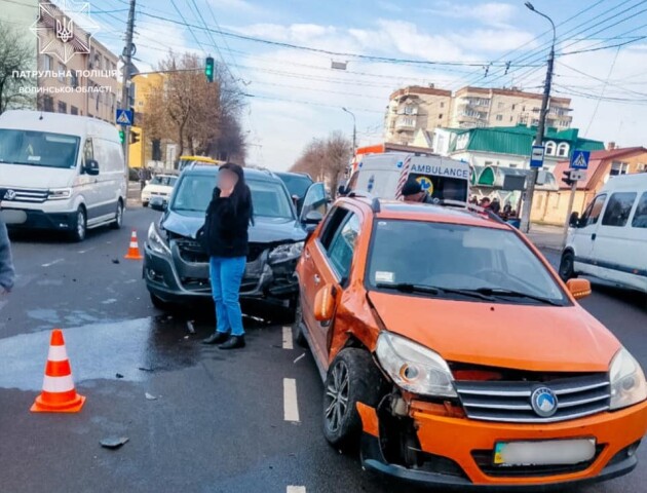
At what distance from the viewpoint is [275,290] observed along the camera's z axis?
6.14m

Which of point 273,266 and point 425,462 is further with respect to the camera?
point 273,266

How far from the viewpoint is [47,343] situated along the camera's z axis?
5.14 meters

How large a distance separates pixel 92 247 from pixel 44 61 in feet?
115

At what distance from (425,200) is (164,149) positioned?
151 ft

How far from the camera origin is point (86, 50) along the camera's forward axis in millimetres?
45469

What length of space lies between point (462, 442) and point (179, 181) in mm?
6013

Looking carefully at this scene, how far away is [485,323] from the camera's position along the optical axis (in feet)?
10.3

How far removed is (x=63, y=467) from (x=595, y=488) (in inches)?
130

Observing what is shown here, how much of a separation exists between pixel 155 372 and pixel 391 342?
2.62 meters

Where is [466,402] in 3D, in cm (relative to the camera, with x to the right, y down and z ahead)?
(75, 82, 271)

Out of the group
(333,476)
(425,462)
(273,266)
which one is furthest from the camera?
(273,266)

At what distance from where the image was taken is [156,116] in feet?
142

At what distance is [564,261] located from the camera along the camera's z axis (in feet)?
40.5

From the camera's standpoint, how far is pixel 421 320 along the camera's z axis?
3.10 metres

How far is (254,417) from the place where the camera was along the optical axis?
3932mm

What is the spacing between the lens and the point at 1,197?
1001 cm

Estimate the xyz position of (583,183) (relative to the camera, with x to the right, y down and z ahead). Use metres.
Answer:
(18.56, -4.50, 36.84)

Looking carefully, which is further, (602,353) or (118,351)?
(118,351)

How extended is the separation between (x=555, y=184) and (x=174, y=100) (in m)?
30.7

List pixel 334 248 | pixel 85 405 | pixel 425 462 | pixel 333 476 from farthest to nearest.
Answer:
pixel 334 248
pixel 85 405
pixel 333 476
pixel 425 462

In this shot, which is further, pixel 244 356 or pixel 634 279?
pixel 634 279

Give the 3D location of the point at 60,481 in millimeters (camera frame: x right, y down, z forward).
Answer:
(-1506, 1342, 2955)
